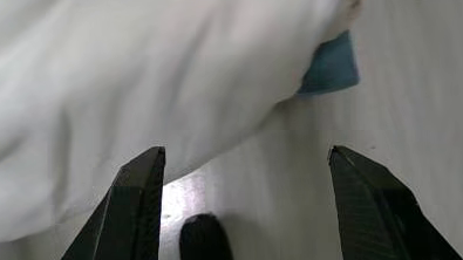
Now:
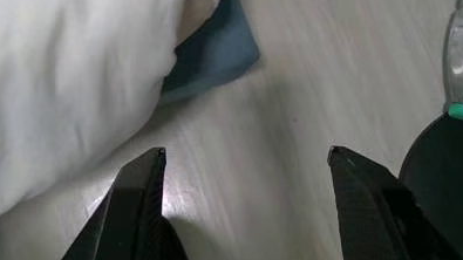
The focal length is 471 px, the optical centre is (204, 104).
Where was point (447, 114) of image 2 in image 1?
out of view
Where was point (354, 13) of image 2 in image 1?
[453, 48]
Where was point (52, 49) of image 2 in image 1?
[186, 59]
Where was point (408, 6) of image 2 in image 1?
out of view
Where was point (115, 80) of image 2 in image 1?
[236, 98]
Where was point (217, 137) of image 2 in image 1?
[284, 152]
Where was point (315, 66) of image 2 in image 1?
[401, 97]
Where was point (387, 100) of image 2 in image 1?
out of view
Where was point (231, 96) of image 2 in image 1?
[306, 112]
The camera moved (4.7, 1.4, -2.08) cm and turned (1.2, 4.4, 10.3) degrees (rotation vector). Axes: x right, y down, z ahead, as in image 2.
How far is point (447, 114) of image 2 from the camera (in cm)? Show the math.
In image 1: out of view, so can't triangulate
Estimated depth ≈ 61.0 cm
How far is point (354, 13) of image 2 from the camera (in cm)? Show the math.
In image 1: (453, 48)
Lens distortion: small
With the camera's turn undone = (453, 48) rotated by (-1.2, -4.4, -10.3) degrees = (396, 21)
Shift in x = 396 − 354 = 42 px
Pixels from centre = 396 − 204 = 192 px
Depth = (focal length × move right − pixels from centre × move ahead) ÷ shift = (471 × 4.7 − 192 × (-2.08)) ÷ 42 = (2213.7 − (-399.36)) ÷ 42 = 2613.06 ÷ 42 = 62.2 cm
